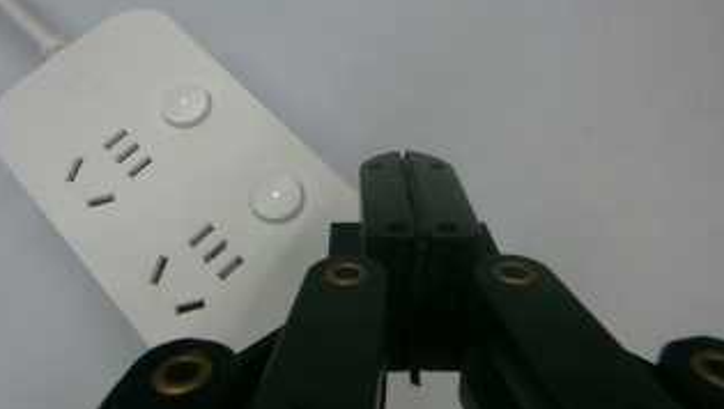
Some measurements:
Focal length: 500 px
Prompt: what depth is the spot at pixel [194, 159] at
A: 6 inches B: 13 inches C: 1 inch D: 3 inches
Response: A

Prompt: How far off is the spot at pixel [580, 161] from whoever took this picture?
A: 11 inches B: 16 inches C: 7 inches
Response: C

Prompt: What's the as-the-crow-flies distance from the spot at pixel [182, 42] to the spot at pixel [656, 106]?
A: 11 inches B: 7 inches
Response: B

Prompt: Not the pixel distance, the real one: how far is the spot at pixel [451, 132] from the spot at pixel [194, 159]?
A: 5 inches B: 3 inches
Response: B

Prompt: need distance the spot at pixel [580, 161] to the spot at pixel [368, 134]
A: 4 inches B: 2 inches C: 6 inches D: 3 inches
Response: D

